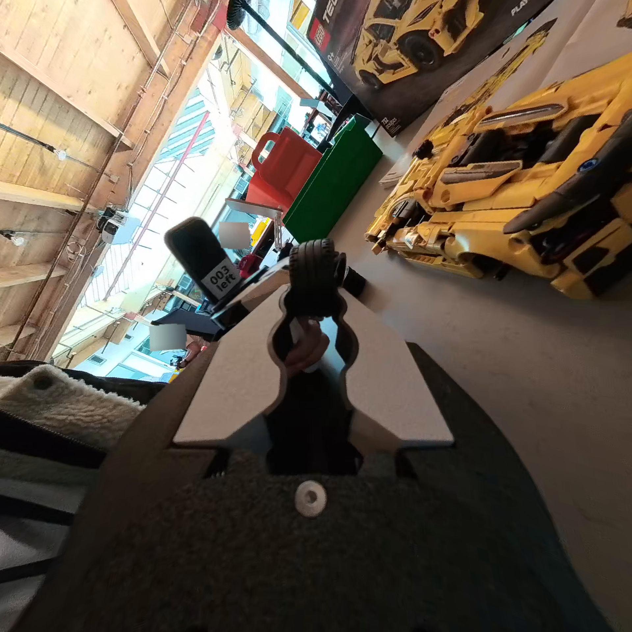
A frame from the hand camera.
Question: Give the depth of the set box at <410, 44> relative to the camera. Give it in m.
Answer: 0.431 metres

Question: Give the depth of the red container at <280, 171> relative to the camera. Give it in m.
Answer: 1.104 metres

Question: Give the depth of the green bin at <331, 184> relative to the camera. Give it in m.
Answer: 0.617 metres

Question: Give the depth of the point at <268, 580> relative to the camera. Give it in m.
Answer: 0.040 metres

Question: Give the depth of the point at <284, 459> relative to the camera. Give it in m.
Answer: 0.240 metres

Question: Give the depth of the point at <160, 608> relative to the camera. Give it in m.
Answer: 0.038 metres

